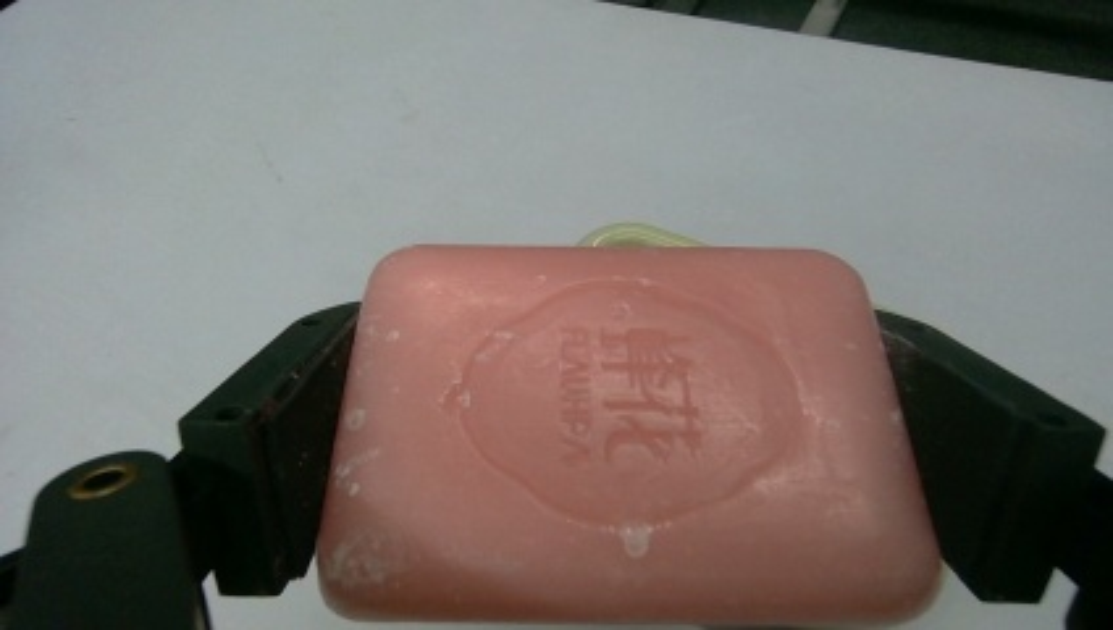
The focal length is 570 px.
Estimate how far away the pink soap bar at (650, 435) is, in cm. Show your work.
Physical span ~ 7.2 cm
Edge pixels: (337, 435), (906, 435)
Apparent span = 906 - 337 = 569 px
Depth = focal length * physical span / apparent span = 570 * 7.2 / 569 = 7.2 cm
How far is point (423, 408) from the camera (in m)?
0.072
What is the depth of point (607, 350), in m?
0.075
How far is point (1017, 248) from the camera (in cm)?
20.9
